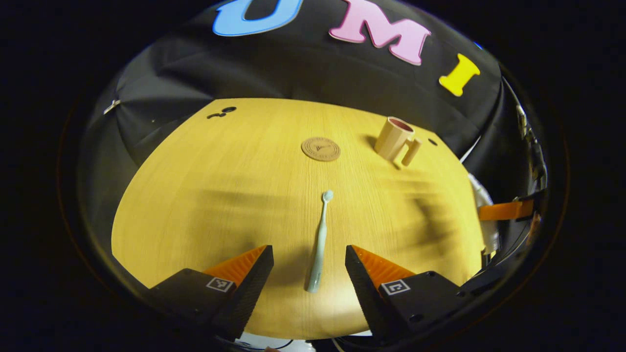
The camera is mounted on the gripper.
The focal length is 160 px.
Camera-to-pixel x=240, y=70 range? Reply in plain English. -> Pixel x=240, y=70 lies at roughly 14.6 inches from the camera.
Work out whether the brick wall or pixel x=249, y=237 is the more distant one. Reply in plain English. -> I can't answer that: there isn't a brick wall in the photo.
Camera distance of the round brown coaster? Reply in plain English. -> The camera sees the round brown coaster at a depth of 13.5 inches.
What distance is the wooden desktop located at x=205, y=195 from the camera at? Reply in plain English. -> The wooden desktop located at x=205, y=195 sits 8.2 inches from the camera.
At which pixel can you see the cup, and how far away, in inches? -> x=395, y=139, 12.7 inches
